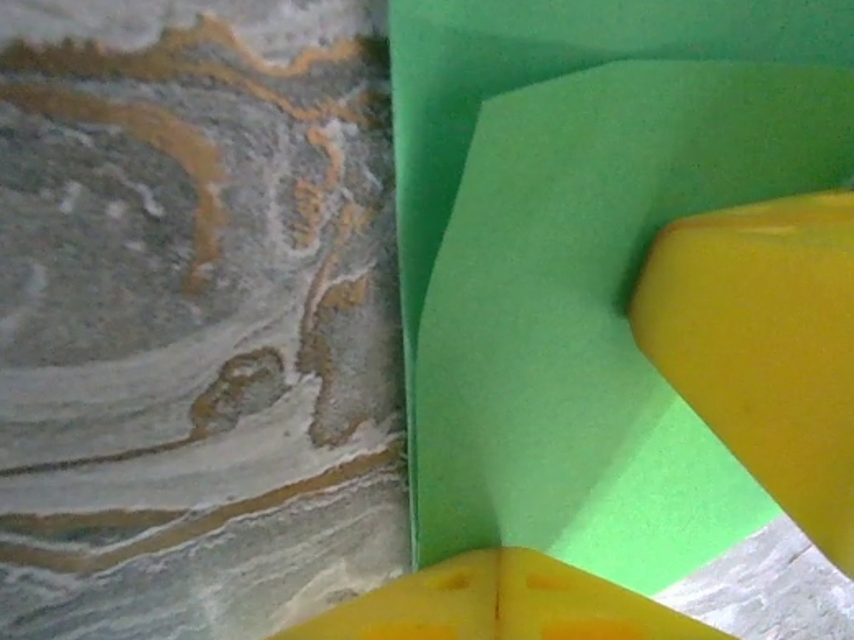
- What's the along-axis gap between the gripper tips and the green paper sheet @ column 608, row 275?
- 0.8 cm.
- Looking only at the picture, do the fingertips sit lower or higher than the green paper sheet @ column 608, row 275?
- Lower.
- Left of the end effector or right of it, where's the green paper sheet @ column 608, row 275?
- Right.
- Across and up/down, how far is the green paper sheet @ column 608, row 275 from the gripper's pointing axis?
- 1.4 cm to the right and 4.4 cm up.
